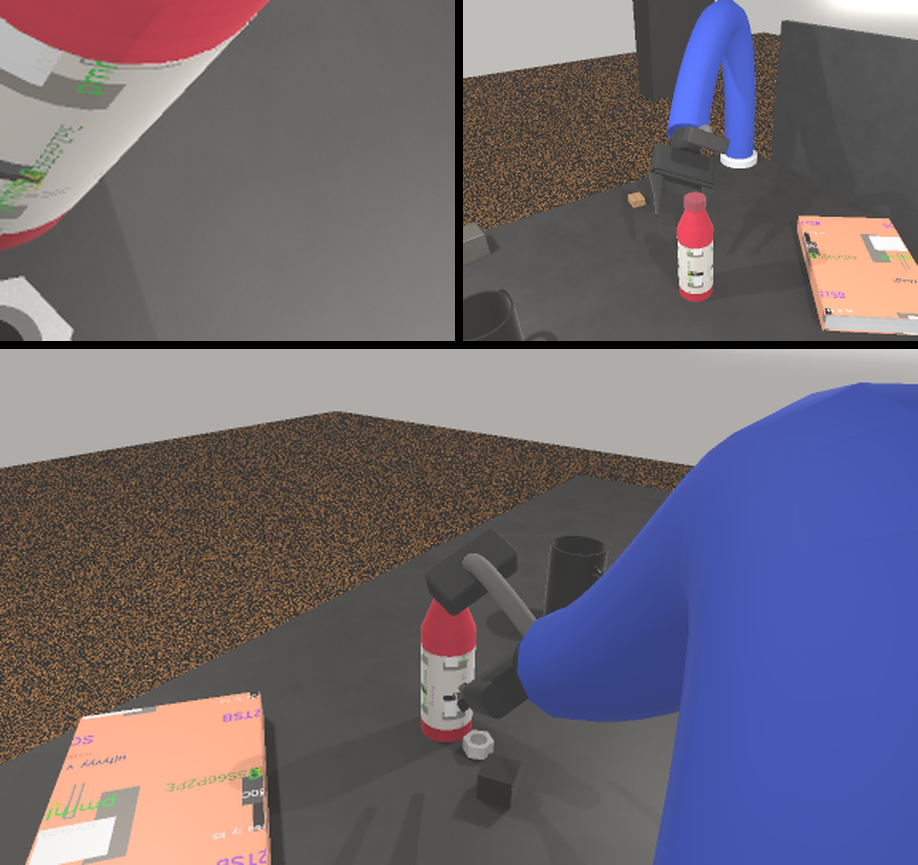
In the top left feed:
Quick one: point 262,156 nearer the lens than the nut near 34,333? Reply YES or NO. NO
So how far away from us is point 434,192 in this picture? 25.5 cm
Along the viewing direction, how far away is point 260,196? 23.2 cm
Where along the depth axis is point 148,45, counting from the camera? 11.1 cm
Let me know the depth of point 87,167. 15.6 cm
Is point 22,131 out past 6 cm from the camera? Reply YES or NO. YES
